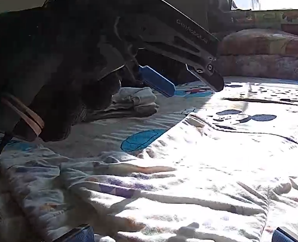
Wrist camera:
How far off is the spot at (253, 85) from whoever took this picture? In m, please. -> 1.105 metres
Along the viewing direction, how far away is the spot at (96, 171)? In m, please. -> 0.320 metres
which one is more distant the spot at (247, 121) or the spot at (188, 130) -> the spot at (247, 121)
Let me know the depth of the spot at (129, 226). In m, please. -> 0.213 metres
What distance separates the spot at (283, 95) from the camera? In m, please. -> 0.867 metres
